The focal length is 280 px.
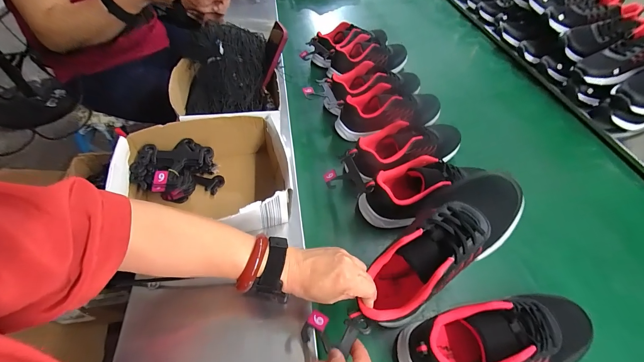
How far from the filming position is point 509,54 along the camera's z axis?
0.960 meters

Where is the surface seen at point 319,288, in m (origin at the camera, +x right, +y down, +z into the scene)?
(-0.003, 0.123, 0.316)

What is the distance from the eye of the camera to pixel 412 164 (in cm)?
49.6

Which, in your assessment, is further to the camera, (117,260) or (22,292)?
(117,260)

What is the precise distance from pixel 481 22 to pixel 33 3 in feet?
4.451

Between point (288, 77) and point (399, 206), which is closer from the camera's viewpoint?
point (399, 206)

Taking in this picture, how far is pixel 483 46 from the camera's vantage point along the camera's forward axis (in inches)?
40.22

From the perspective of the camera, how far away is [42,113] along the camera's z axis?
1.619 m

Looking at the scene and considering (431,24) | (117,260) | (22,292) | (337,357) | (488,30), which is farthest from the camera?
(431,24)

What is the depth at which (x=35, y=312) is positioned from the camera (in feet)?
0.767

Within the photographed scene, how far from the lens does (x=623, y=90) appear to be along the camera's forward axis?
649 mm

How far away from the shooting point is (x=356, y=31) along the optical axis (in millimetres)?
807

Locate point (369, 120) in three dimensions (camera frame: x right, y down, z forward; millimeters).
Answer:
(105, -134, 613)

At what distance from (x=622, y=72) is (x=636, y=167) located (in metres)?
0.253

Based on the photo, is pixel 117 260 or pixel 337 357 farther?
pixel 337 357

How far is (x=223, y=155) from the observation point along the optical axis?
1.721 feet

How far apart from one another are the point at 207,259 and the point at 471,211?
12.66 inches

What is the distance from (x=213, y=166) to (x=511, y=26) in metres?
1.072

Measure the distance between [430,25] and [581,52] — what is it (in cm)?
57.4

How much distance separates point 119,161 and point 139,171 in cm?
3.0

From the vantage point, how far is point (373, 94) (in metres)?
0.642

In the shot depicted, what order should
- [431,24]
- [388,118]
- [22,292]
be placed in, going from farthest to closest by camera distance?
[431,24] > [388,118] > [22,292]

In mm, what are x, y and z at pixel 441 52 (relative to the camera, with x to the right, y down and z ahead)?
(432, -465, 1004)
